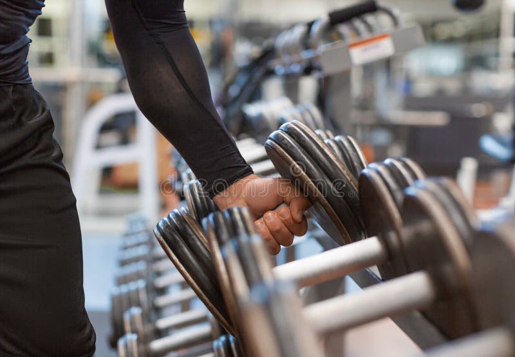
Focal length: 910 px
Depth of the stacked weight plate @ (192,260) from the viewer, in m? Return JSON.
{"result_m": 1.24}
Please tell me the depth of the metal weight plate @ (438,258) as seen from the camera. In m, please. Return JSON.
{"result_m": 0.95}
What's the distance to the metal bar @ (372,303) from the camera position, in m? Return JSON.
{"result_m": 0.93}
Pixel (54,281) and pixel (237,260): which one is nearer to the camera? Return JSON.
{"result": "pixel (237,260)"}
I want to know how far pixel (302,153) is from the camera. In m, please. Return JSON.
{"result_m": 1.28}
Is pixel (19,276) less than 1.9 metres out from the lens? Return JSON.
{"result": true}
